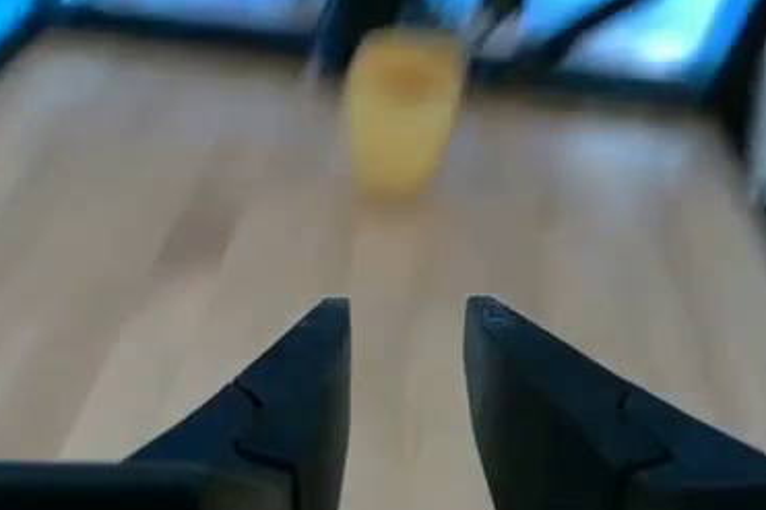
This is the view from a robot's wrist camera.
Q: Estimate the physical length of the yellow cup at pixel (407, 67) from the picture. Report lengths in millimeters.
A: My estimate is 137 mm.
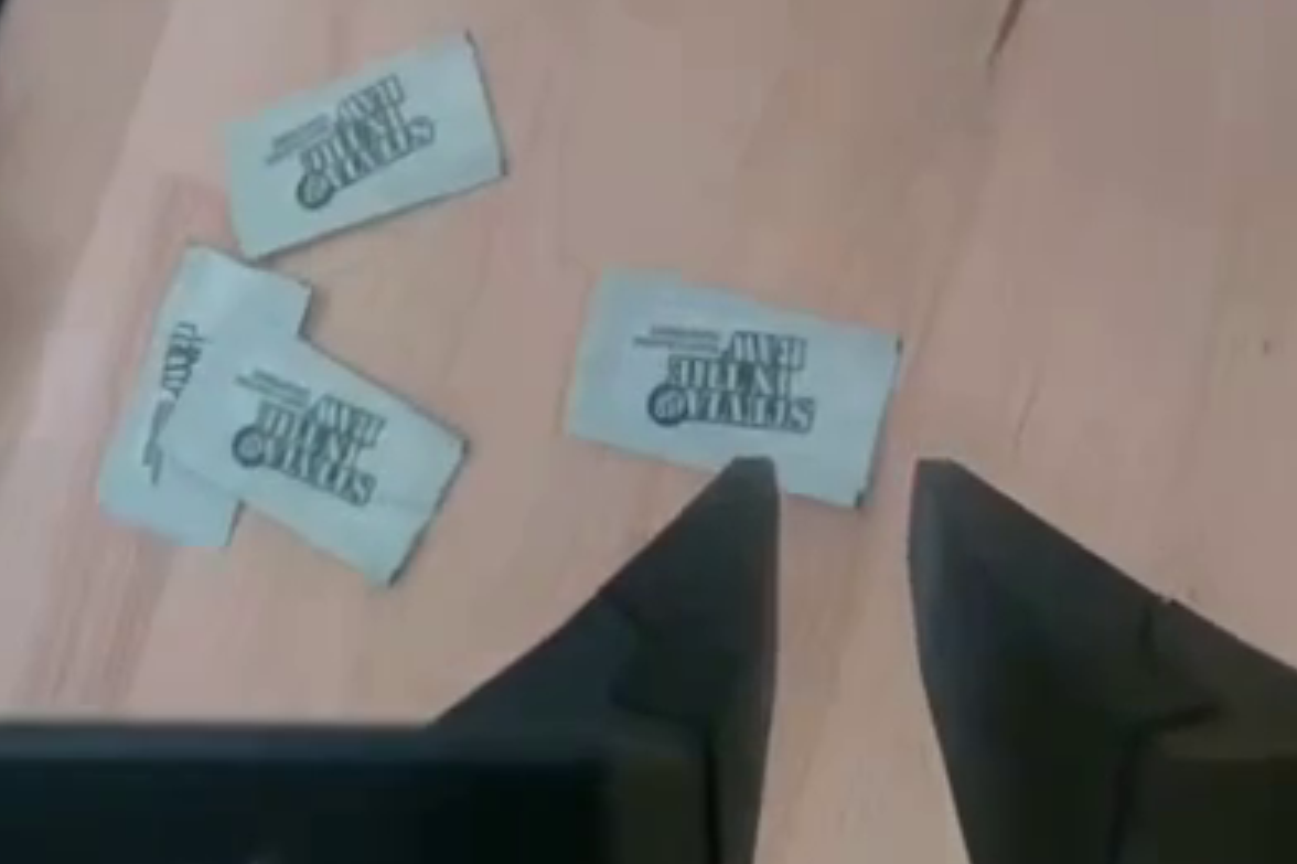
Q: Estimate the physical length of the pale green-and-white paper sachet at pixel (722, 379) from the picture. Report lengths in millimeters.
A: My estimate is 63 mm.
